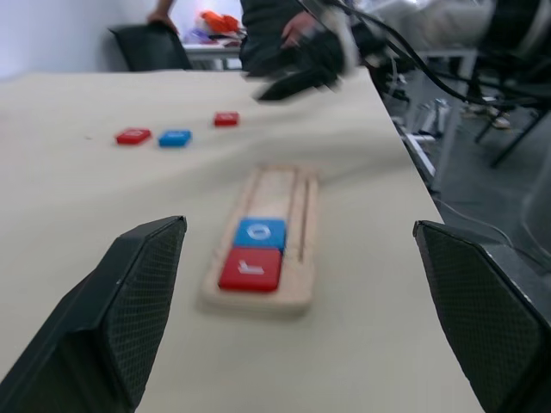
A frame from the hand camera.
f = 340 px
Operator: Is the camera closer to the spot at pixel (x=213, y=309) than to the spot at pixel (x=515, y=292)? Answer yes or no.
Robot: no
Operator: distance camera the spot at pixel (x=363, y=20)
Round it. Don't use digits.
Robot: thirty-three centimetres
Operator: From where this photo was taken, how far away is the spot at pixel (x=462, y=266)? Round it. Don't use digits.
Robot: eight centimetres
